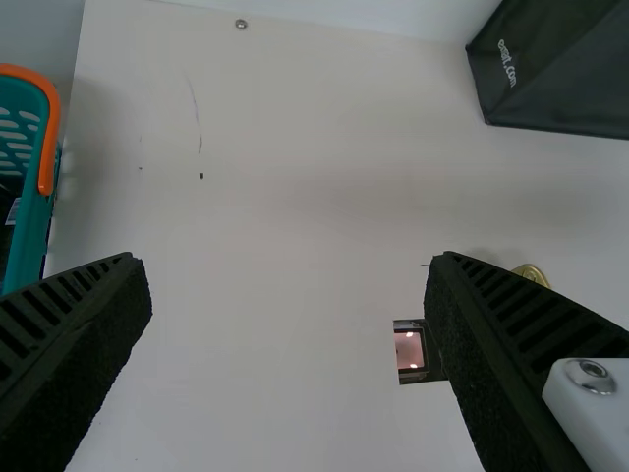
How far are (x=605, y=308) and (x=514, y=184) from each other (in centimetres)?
18.1

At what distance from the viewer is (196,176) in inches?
15.14

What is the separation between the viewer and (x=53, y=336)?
7.9 centimetres

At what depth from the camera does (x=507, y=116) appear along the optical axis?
0.487 m

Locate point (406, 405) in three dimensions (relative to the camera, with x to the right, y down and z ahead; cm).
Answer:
(8.6, 16.5, 35.9)

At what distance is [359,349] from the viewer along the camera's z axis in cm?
36.6

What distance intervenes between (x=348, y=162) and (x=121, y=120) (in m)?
0.241

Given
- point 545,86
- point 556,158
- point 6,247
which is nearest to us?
point 6,247

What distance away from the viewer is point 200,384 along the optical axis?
0.324 meters

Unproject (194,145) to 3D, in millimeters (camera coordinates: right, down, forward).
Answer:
(-125, -88, 395)

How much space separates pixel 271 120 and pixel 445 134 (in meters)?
0.220

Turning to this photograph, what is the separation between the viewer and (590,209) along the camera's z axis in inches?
19.61

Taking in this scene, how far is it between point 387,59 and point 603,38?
0.755 ft

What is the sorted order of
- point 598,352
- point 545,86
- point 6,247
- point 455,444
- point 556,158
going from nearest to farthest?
point 598,352 → point 455,444 → point 6,247 → point 545,86 → point 556,158

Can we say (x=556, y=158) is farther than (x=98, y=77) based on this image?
Yes

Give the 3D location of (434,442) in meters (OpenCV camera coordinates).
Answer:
(0.112, 0.198, 0.354)

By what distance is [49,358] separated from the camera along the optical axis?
7.4 centimetres

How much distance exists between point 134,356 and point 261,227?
0.525 feet

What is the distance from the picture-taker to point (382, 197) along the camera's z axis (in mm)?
429

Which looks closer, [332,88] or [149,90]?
[149,90]

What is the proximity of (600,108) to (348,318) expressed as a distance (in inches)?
16.56

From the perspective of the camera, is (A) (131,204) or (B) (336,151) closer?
(A) (131,204)

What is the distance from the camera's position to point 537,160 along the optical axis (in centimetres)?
50.4
